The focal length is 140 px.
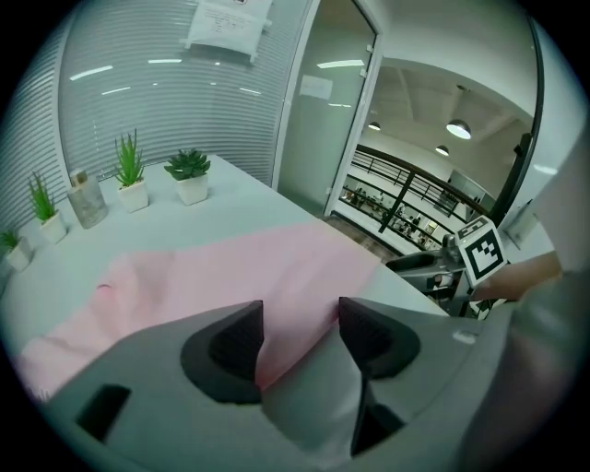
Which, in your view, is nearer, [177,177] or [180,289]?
[180,289]

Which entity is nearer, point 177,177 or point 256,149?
point 177,177

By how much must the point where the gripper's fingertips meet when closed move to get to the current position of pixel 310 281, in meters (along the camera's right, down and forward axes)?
(0.003, -0.003, 0.027)

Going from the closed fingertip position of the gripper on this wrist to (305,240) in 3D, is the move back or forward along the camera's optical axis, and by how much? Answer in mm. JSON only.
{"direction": "forward", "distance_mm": 76}

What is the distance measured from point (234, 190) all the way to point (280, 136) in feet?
2.337

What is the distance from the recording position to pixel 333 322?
0.107 m

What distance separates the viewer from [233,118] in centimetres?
52.9

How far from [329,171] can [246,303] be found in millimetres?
1619

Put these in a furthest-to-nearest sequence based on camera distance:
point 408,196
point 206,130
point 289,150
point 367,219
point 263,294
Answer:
point 367,219 > point 408,196 > point 289,150 > point 206,130 > point 263,294

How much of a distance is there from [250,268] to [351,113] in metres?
1.737

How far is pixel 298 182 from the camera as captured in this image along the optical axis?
1253 millimetres

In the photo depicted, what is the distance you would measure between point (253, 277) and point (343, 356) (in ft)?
0.344

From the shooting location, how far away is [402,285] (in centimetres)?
15.2

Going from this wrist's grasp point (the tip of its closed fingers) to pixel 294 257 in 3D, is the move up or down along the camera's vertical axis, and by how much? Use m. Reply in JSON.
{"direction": "up", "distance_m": 0.025}

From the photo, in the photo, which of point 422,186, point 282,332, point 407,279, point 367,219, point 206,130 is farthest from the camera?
point 367,219

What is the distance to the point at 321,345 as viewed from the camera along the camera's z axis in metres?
0.091

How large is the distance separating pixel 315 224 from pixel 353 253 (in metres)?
0.075

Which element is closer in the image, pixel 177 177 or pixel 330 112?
pixel 177 177

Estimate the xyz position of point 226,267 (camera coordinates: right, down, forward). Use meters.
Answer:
(-0.074, 0.036, 0.129)

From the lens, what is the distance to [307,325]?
4.01 inches

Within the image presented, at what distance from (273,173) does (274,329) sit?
0.948 meters

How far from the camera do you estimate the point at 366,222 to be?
1.770 m

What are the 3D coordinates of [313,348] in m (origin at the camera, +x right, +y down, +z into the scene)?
(0.011, 0.089, 0.088)

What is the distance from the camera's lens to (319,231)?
207 millimetres

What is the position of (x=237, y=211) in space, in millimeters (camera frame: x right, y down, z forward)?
(-99, -34, 208)

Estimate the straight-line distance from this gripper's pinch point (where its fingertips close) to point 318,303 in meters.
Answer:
0.018

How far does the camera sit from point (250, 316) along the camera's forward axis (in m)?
0.071
